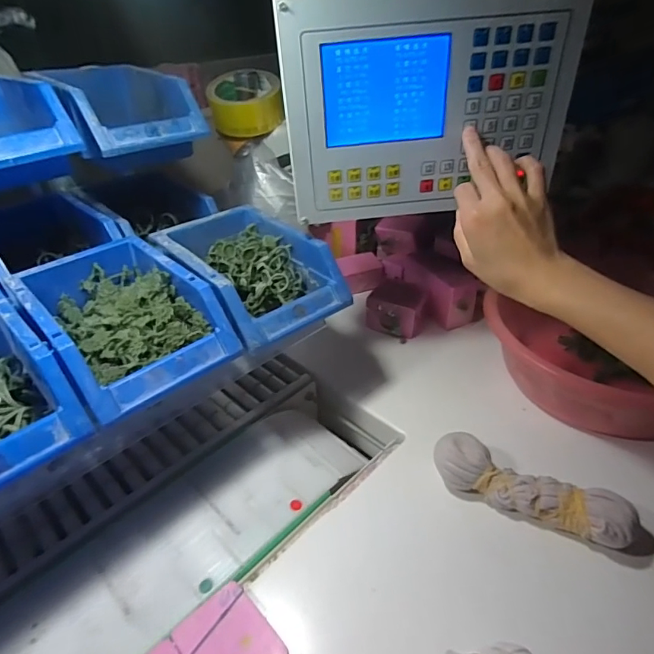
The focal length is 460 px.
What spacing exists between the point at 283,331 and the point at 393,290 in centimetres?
24.3

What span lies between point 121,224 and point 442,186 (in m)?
0.348

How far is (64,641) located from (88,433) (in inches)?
6.06

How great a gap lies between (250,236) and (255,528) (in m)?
0.293

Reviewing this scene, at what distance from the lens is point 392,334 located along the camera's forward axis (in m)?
0.614

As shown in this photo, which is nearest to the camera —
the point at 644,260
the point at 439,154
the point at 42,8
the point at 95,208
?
the point at 439,154

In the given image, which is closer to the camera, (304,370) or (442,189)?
(442,189)

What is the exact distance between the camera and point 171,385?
368mm

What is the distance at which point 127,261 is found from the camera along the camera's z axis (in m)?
0.465

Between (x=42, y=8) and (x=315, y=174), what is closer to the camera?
(x=315, y=174)

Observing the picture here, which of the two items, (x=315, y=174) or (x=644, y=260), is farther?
(x=644, y=260)

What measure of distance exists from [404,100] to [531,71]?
0.108 metres

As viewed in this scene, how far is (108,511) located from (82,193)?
0.379 m

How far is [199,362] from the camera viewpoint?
0.381m

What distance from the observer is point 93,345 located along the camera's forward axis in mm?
381

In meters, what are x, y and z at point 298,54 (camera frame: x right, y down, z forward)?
(-0.022, -0.213, 0.357)

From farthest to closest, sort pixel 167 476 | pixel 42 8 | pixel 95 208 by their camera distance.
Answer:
pixel 42 8 → pixel 95 208 → pixel 167 476

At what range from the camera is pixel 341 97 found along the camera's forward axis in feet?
1.249

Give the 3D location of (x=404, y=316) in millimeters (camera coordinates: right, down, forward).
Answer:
(102, -15, 606)

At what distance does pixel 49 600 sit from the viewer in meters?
0.369

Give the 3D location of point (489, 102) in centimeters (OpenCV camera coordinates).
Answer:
(14.1, -19.5, 39.4)

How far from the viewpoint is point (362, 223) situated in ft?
2.363

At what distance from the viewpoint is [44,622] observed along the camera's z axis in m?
0.355
